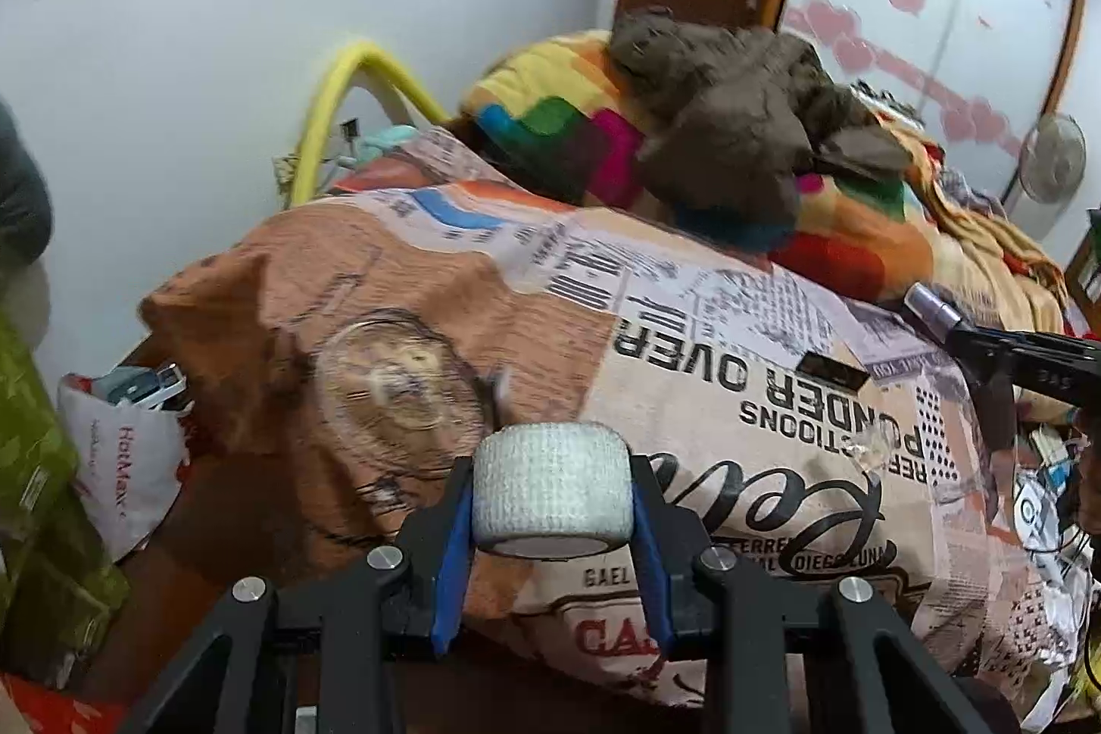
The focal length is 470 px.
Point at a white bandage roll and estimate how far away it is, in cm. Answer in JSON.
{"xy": [550, 485], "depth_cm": 9.2}
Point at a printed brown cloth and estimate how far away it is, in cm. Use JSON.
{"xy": [407, 314], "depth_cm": 34.1}
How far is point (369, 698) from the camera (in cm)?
4.6
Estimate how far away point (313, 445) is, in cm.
28.0
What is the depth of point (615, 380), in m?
0.358
